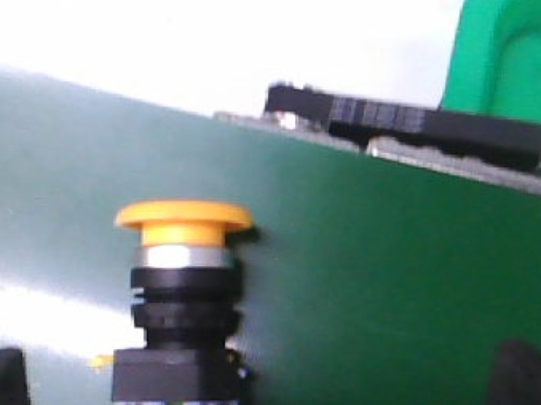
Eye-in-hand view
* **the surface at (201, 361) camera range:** 9in
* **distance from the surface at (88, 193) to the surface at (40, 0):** 5in
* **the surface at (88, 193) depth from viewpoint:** 10in
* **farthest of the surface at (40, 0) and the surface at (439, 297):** the surface at (40, 0)
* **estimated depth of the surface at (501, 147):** 10in
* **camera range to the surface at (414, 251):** 10in
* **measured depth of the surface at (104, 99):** 10in
